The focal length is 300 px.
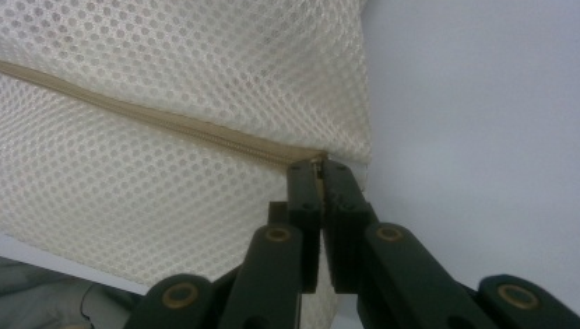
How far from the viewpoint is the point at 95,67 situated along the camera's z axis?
130 mm

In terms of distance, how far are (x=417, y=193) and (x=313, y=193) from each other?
0.109 meters

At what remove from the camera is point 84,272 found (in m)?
0.201

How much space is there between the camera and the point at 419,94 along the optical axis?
0.161 m

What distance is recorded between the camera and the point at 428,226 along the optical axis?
0.560 ft

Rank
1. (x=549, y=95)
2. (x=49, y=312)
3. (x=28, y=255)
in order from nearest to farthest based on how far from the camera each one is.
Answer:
(x=549, y=95)
(x=28, y=255)
(x=49, y=312)

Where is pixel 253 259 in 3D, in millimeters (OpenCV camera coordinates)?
(-7, 19, 61)

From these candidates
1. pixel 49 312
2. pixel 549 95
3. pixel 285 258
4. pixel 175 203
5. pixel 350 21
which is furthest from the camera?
pixel 49 312

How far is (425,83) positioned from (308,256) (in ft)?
0.409

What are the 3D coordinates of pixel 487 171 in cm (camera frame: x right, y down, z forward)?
(10.4, 0.4, 16.0)

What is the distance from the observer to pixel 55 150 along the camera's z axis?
0.136 metres

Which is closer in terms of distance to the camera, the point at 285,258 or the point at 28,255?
the point at 285,258

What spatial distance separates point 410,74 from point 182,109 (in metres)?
0.117

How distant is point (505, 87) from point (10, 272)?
0.463 meters

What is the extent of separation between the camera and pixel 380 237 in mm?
67

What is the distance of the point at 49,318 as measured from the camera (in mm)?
282

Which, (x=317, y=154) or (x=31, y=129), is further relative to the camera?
(x=31, y=129)

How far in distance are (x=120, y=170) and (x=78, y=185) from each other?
24 millimetres

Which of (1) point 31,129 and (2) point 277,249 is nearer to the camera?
(2) point 277,249

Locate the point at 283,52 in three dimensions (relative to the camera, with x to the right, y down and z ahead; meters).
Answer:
(-0.003, -0.040, 0.109)

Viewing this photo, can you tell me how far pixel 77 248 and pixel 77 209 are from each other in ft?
0.090

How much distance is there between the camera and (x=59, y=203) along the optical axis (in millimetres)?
138

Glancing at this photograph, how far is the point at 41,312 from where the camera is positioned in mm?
283
